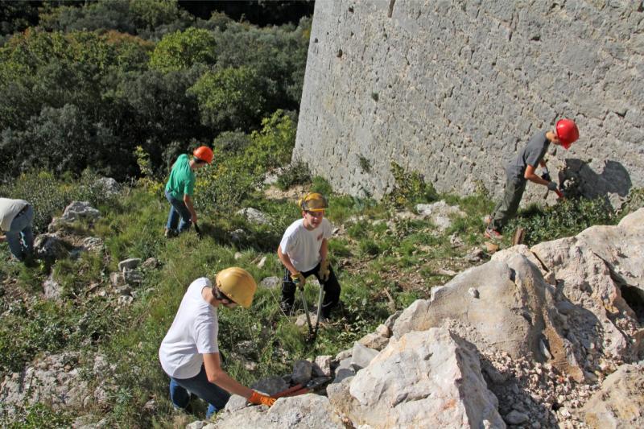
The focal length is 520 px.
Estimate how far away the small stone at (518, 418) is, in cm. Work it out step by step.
Edges: (503, 417), (529, 417)
Physical span ≈ 13.7 cm
Span in pixels = 529 − 503 = 26 px
Distance from the camera = focal length × physical span ÷ span in pixels = 520 × 13.7 ÷ 26 = 274.0 cm
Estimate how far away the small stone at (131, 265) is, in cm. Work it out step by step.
Edges: (118, 266), (141, 260)
Physical span ≈ 27.8 cm
Span in pixels = √((141 − 118)² + (266 − 260)²) = 24 px
Distance from the camera = focal length × physical span ÷ span in pixels = 520 × 27.8 ÷ 24 = 602.3 cm
